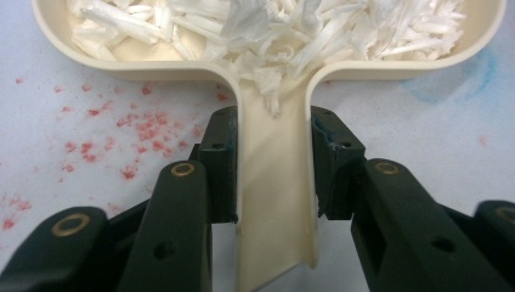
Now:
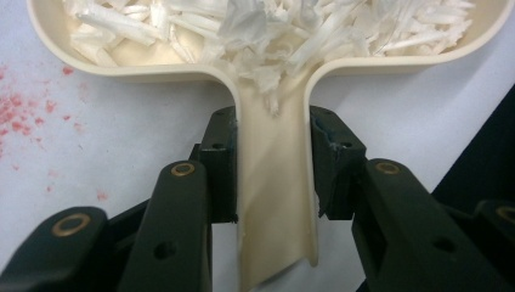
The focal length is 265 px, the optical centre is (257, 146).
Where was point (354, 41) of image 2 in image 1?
moved
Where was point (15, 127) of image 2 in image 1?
[154, 146]
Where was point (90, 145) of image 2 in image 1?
hidden
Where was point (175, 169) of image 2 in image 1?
on the gripper
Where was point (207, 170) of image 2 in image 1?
on the gripper
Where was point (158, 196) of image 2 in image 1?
on the gripper
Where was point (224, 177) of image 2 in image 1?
on the gripper
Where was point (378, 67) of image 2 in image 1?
moved
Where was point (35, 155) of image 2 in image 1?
hidden
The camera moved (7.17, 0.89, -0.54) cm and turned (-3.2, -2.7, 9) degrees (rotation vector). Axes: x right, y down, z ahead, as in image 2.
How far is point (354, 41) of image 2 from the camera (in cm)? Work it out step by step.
Match in image 1: it moved, so can't triangulate
Depth by eye ≈ 9.6 cm
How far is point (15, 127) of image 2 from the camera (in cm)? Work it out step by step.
Match in image 1: (154, 146)
Lens distortion: small
With the camera's turn undone = (154, 146) rotated by (3.2, 2.7, -9) degrees = (168, 146)
Parallax in x = 168 − 15 = 153 px
Pixels from centre = 168 − 257 = -89 px
Depth = (focal length × move right − pixels from centre × move ahead) / parallax = (265 × 7.17 − (-89) × (-0.54)) / 153 = (1900.05 − 48.06) / 153 = 1851.99 / 153 = 12.1 cm
